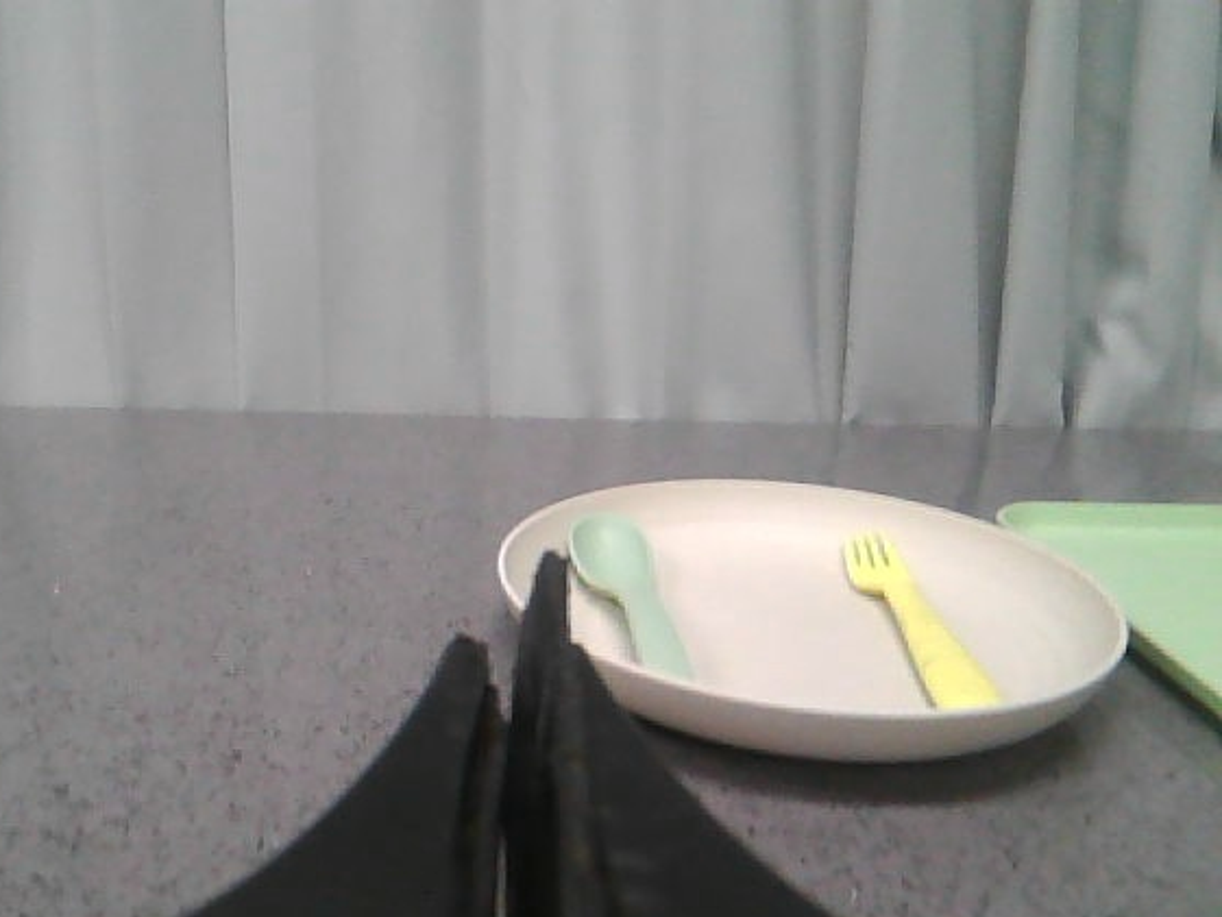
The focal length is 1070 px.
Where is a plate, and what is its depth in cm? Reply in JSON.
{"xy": [802, 669], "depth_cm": 39.6}
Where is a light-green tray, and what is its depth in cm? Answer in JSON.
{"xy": [1151, 554], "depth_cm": 51.4}
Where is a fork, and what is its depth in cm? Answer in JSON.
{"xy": [957, 685], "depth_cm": 35.6}
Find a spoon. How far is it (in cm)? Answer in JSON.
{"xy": [608, 554], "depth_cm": 45.0}
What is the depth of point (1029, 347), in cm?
76.5
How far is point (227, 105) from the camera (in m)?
0.723
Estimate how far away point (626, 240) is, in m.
0.748
